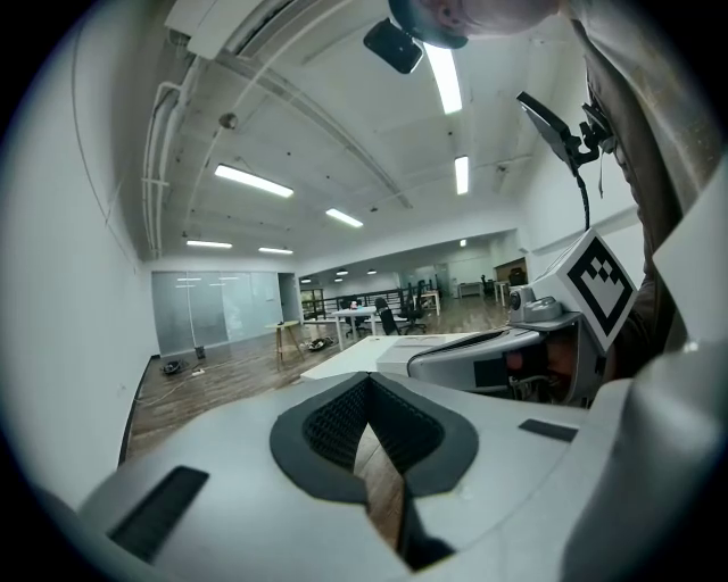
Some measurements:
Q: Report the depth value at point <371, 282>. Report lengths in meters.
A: It's 5.779 meters away.
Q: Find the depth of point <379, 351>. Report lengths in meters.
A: 0.805 meters or so.
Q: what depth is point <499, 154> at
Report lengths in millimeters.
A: It's 2241 millimeters away.
